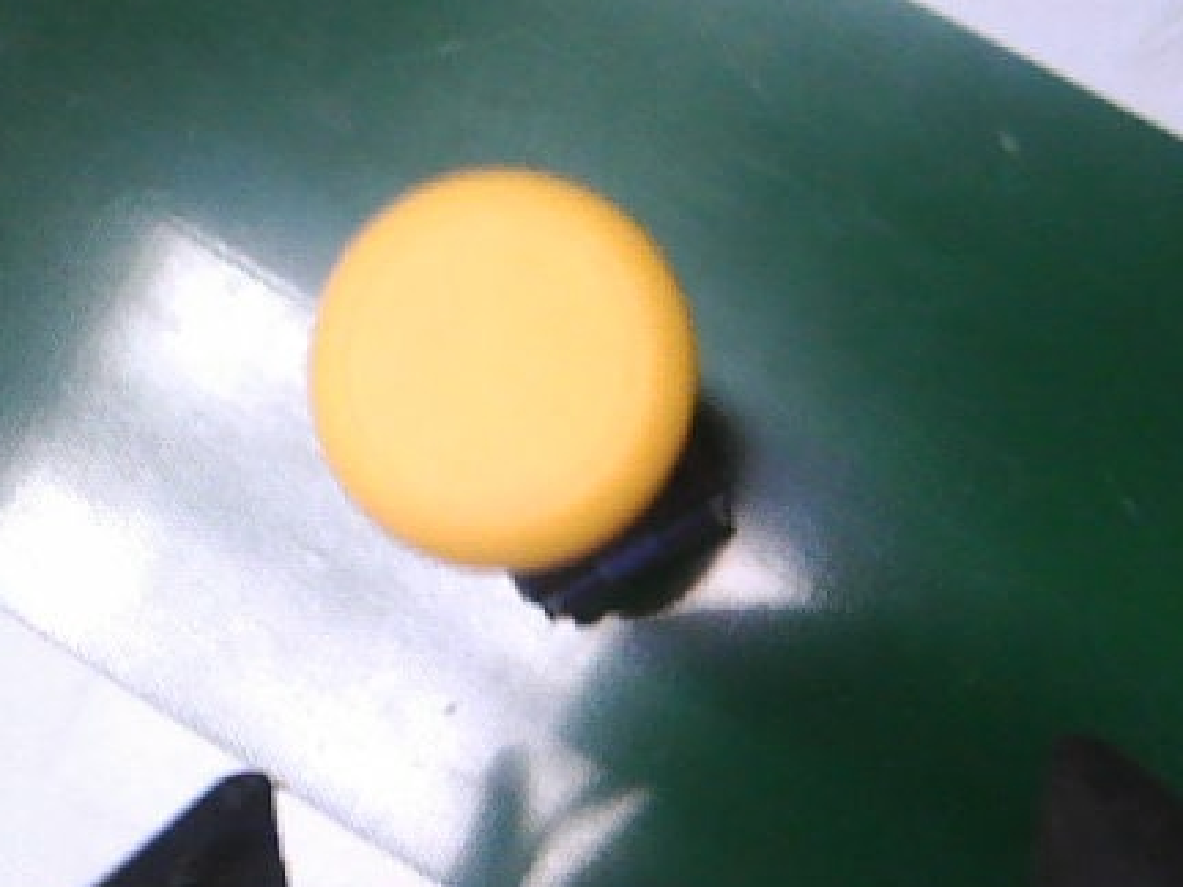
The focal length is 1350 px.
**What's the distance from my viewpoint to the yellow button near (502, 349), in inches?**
around 4.5in

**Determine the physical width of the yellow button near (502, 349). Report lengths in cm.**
around 3.4cm

